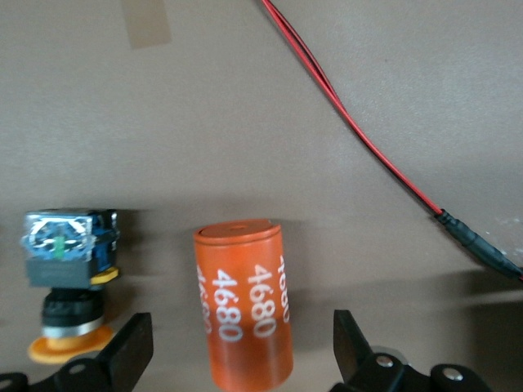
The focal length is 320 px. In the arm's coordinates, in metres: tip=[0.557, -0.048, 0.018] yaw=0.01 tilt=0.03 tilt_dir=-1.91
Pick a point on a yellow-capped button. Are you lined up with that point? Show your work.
Yellow-capped button: pixel (69, 261)
Spot straight below the gripper: (244, 319)
Gap right in the image ~ -0.089 m
Gap up in the image ~ 0.032 m
Image right, in the arm's axes = (cos(yaw), sin(yaw)) = (cos(0.01), sin(0.01)) = (1.000, 0.010)
Image up, in the arm's axes = (-sin(yaw), cos(yaw)) = (-0.010, 1.000)
Move = gap right * image right + gap up * image up = -0.089 * (1.000, 0.010) + 0.032 * (-0.010, 1.000) = (-0.089, 0.031) m
Target = tip + move = (0.557, -0.048) + (-0.089, 0.031) = (0.468, -0.017) m
Length of the move = sqrt((-0.089)**2 + 0.031**2) = 0.094 m
Lined up (within 0.02 m)? 0.094 >= 0.02, so no
